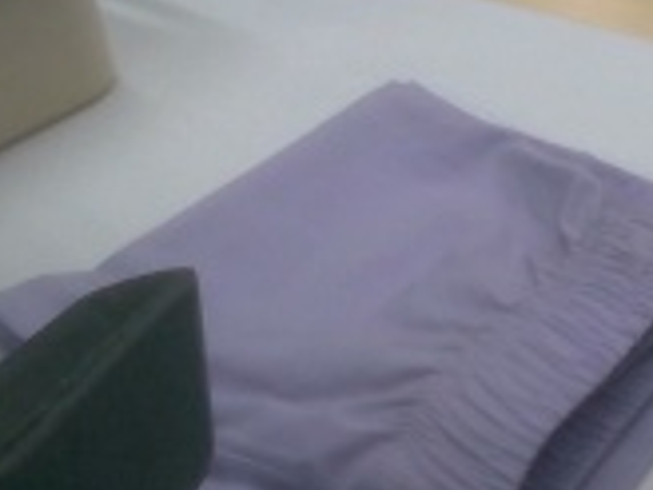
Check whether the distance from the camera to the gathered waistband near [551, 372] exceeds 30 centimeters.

No.

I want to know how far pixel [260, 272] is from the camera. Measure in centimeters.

It's 33.5 centimeters away.

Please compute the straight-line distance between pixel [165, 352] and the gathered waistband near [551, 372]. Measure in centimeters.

I'd say 16.2 centimeters.

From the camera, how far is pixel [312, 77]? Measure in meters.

Its depth is about 0.457 meters.

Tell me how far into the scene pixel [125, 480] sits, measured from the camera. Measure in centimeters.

Around 8.0 centimeters.

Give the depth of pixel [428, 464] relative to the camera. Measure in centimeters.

It's 21.8 centimeters away.

